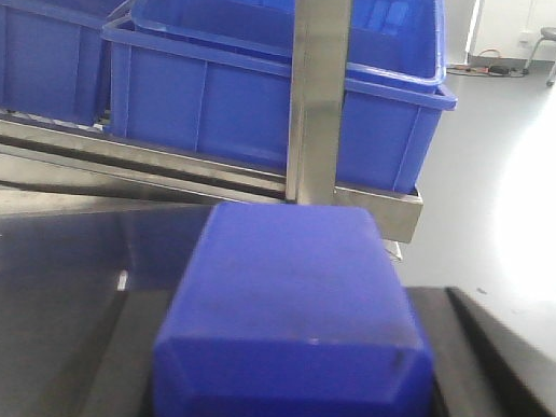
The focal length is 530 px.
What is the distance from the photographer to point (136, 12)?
690 mm

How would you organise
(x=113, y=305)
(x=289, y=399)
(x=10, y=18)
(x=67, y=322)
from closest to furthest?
1. (x=289, y=399)
2. (x=113, y=305)
3. (x=67, y=322)
4. (x=10, y=18)

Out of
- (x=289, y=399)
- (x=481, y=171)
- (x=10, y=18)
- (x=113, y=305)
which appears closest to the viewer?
(x=289, y=399)

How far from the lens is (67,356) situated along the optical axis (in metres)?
0.441

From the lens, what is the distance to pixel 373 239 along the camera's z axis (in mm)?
107

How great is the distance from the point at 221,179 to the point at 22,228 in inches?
9.80

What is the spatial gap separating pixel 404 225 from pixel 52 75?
543mm

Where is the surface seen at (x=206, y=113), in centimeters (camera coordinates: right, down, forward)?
(-9.6, -12.7, 71.1)

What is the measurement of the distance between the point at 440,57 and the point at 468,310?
70.4 centimetres

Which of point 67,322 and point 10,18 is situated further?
point 10,18

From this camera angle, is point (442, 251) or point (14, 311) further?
point (442, 251)

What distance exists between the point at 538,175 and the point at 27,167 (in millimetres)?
2579

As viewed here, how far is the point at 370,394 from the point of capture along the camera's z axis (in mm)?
75

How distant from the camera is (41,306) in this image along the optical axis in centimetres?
50.7

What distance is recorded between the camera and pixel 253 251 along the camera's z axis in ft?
0.330

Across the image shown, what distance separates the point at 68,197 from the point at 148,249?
169 mm

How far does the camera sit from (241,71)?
0.695m

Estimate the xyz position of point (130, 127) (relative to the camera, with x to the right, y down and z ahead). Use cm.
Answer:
(-20.1, -11.1, 73.3)

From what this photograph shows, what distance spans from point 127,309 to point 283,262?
3.0 cm

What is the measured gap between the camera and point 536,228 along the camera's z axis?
2118mm

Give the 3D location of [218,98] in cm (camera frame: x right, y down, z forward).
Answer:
(-7.9, -14.6, 70.2)

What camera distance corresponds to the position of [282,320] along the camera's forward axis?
80 mm

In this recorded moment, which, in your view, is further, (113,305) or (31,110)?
(31,110)
